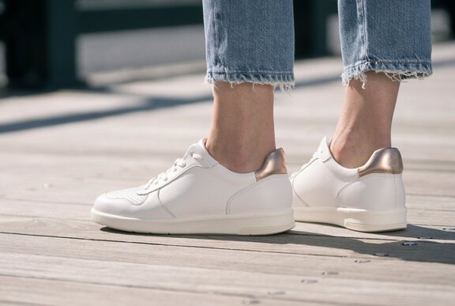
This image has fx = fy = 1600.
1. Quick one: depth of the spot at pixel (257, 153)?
6.9 ft
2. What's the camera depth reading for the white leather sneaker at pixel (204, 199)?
7.0 ft
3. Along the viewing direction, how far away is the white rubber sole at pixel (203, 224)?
7.0 ft
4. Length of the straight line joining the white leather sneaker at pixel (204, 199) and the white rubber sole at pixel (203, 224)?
0.1 ft
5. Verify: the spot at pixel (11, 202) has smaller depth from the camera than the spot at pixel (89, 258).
nope
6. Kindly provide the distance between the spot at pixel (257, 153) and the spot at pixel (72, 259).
0.9 ft
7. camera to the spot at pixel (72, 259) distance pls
6.5 ft
